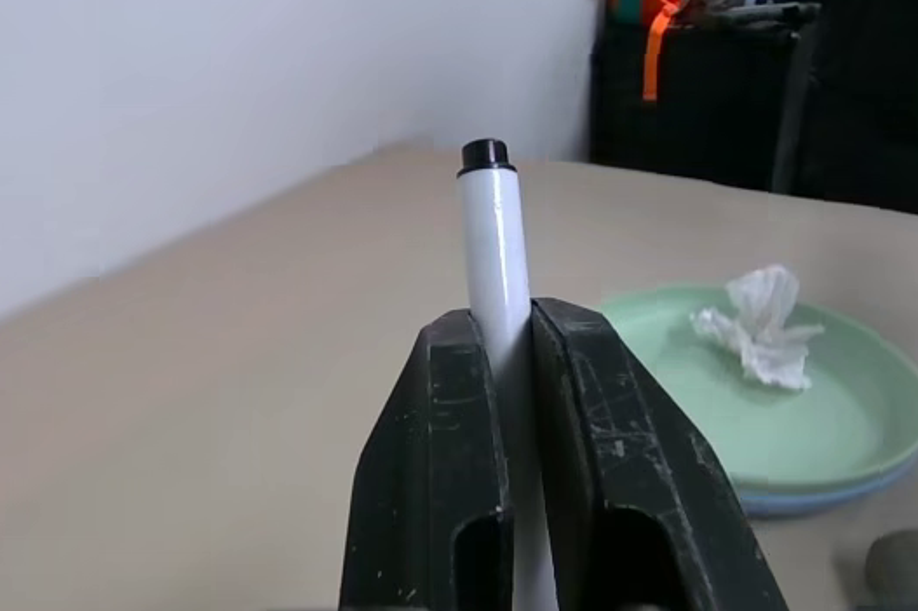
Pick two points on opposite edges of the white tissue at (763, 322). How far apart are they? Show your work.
Actual size ~ 5.9 cm
Opposite edges: (727, 286), (804, 363)
Size in the image = sqrt((804 - 727)**2 + (363 - 286)**2) = 109 px
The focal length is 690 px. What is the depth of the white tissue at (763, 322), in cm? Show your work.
Depth = focal length * actual size / size in the image = 690 * 5.9 / 109 = 37.3 cm
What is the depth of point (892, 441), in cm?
32.3
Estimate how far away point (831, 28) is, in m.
0.870
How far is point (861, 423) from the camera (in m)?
0.343
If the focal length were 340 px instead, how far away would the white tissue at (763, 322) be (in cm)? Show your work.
Depth = focal length * actual size / size in the image = 340 * 5.9 / 109 = 18.4 cm
